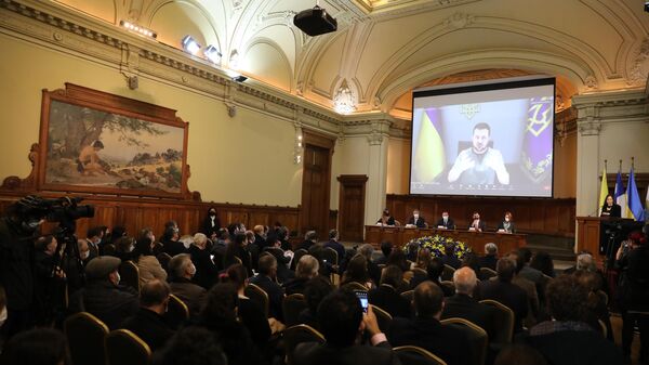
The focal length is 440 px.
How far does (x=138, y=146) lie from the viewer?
28.2 feet

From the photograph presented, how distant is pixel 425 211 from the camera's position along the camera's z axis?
47.1ft

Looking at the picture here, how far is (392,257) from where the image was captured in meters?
4.46

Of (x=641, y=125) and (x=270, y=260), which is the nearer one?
(x=270, y=260)

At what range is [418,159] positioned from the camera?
13.1 m

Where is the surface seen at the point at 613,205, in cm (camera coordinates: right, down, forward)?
(613, 48, 932)

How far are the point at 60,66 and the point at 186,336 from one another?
7.63 metres

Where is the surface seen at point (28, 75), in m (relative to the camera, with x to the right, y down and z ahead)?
(-4.69, -1.70, 6.97)

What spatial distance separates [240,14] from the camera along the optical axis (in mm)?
10156

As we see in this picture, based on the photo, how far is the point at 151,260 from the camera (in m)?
4.30

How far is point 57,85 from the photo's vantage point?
7.35 meters

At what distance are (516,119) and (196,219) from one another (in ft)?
27.6

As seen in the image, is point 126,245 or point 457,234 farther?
point 457,234

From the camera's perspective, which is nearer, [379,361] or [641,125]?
[379,361]

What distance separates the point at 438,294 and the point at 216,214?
8.20 meters

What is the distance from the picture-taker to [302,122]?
41.9 feet

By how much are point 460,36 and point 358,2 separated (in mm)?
3079

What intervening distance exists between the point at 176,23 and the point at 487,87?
8.09 metres

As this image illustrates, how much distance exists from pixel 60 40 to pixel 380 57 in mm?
8576

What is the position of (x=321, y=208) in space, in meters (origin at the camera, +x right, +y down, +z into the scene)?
(-0.09, 0.82, 13.96)

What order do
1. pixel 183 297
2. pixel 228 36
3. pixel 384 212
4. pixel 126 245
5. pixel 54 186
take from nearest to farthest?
pixel 183 297
pixel 126 245
pixel 54 186
pixel 228 36
pixel 384 212

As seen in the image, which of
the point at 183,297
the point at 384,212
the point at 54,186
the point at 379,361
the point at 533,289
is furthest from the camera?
the point at 384,212

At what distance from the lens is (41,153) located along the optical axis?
23.3 feet
